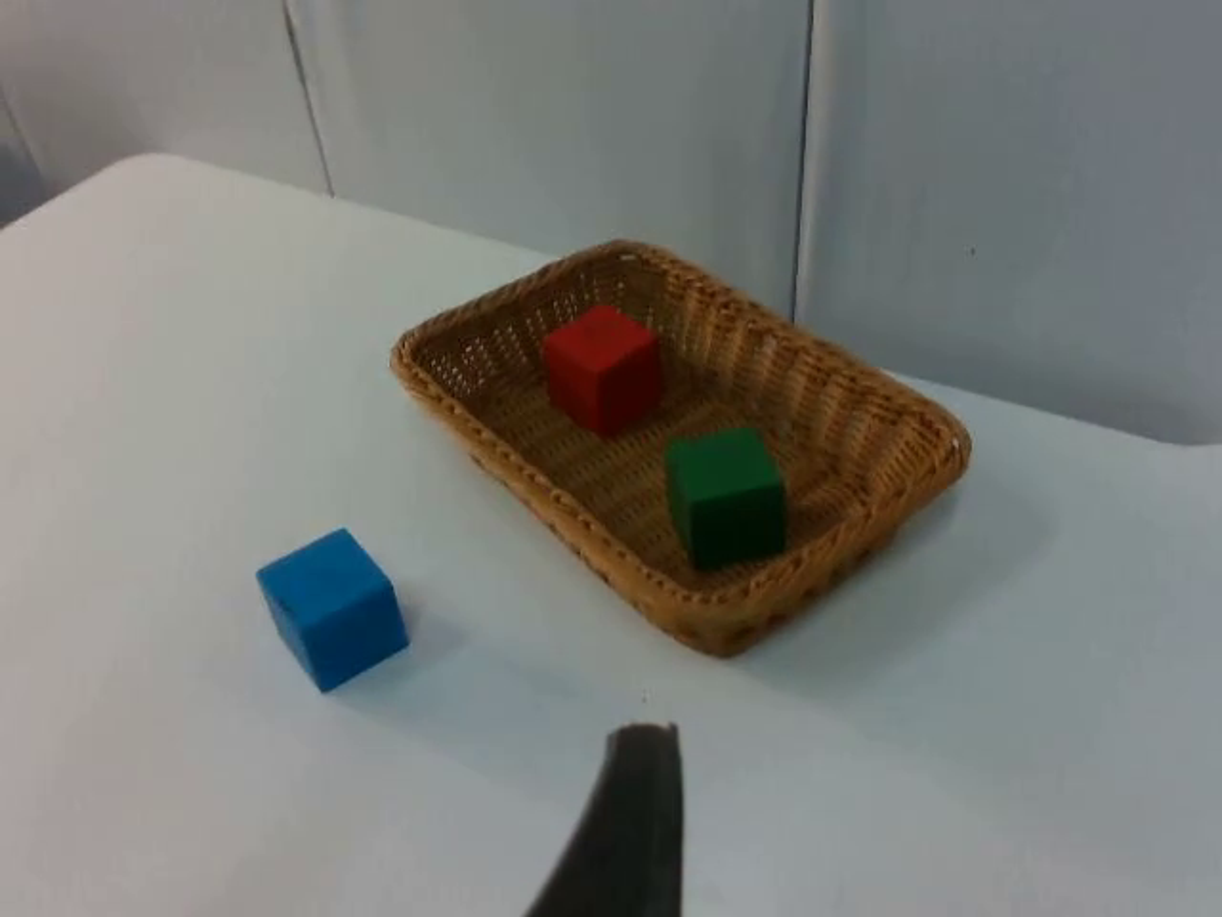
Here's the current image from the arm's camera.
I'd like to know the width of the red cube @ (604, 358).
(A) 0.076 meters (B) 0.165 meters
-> A
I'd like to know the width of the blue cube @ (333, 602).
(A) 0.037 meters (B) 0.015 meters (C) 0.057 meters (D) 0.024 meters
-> C
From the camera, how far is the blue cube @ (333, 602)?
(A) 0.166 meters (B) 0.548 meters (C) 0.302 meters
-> B
